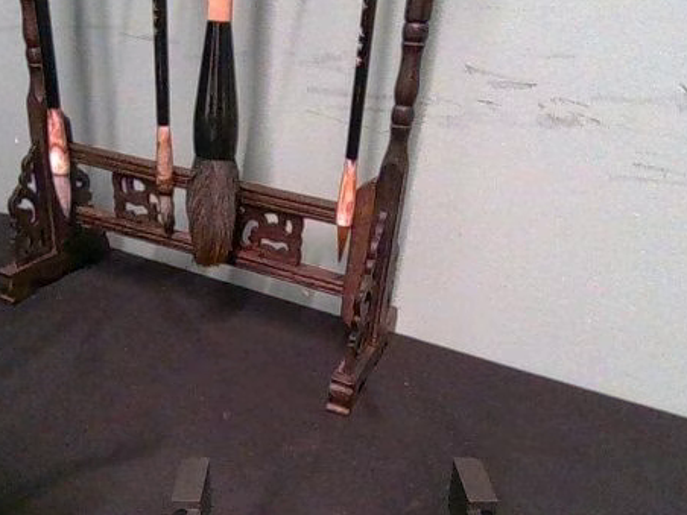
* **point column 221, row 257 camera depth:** 36.4cm
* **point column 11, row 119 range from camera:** 50.2cm
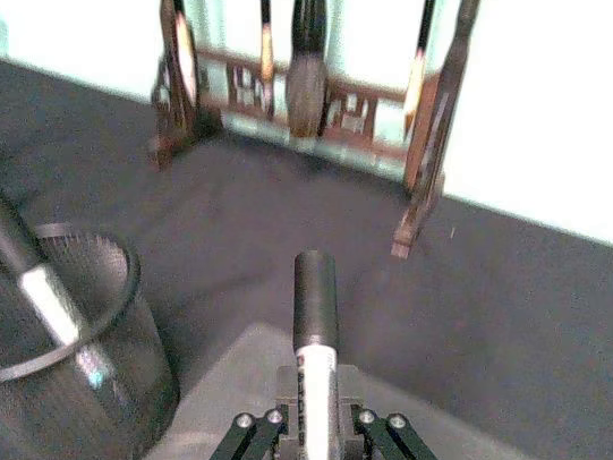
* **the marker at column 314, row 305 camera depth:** 16.3cm
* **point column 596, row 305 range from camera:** 30.4cm
